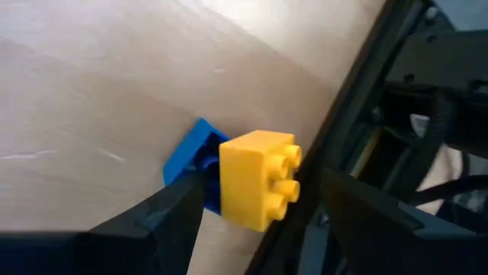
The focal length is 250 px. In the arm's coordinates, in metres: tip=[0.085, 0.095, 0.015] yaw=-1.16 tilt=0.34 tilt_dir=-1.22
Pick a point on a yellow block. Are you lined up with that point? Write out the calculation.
Yellow block: at (259, 177)
Going straight down, the gripper lands at: (268, 179)
Gap right in the image ≈ -0.011 m
Gap up in the image ≈ 0.012 m
Image right, in the arm's axes = (cos(yaw), sin(yaw)) = (cos(-1.16), sin(-1.16)) = (0.399, -0.917)
Image up, in the arm's axes = (-sin(yaw), cos(yaw)) = (0.917, 0.399)
Move = gap right × image right + gap up × image up = -0.011 × (0.399, -0.917) + 0.012 × (0.917, 0.399) = (0.007, 0.015) m
Goal = tip + move = (0.085, 0.095) + (0.007, 0.015) = (0.092, 0.110) m
Distance to move = √(0.007² + 0.015²) = 0.017 m
Lined up (within 0.02 m)? 0.017 < 0.02, so yes
